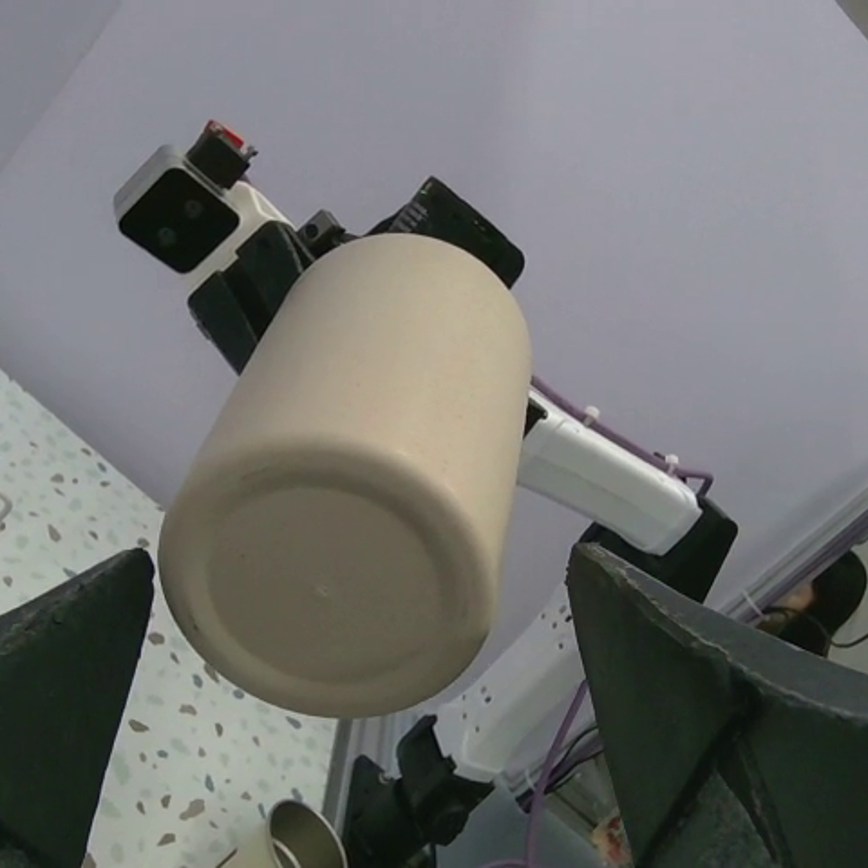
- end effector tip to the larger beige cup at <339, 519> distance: 3 cm
